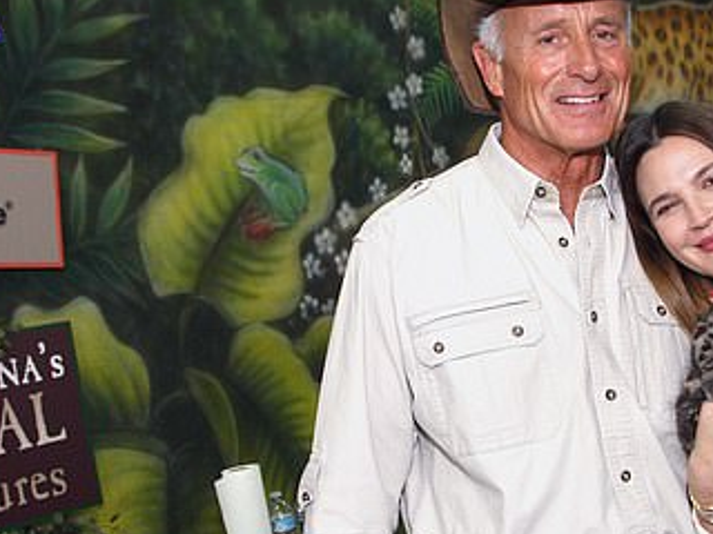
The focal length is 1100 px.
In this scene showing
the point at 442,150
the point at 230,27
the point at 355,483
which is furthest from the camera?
the point at 442,150

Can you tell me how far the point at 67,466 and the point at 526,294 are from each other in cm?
213

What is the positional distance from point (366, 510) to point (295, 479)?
244cm

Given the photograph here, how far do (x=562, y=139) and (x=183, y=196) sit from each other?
2281 mm

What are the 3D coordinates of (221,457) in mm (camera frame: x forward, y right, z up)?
(3808, -461, -655)

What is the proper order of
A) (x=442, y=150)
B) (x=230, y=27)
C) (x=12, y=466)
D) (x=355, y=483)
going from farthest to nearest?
(x=442, y=150) → (x=230, y=27) → (x=12, y=466) → (x=355, y=483)

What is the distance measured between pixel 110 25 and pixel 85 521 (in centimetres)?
159

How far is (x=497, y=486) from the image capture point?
1610 mm

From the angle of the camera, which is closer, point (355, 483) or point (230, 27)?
point (355, 483)

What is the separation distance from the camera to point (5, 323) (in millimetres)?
3325

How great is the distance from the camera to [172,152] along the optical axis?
3.78 m

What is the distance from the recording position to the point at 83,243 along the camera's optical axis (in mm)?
3539

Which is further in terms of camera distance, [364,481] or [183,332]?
[183,332]

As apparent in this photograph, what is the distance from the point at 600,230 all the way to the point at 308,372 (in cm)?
242

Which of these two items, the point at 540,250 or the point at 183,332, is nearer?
the point at 540,250

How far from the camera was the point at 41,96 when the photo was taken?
11.5 feet

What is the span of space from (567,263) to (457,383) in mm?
264

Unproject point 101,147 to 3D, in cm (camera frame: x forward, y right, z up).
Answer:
(361, -81, 38)

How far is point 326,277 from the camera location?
4161mm

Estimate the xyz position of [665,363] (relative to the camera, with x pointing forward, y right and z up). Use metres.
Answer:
(1.71, 0.49, -0.15)

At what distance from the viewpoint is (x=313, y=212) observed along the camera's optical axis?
4151 millimetres

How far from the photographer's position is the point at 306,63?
421 cm

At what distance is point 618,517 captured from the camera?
1587mm
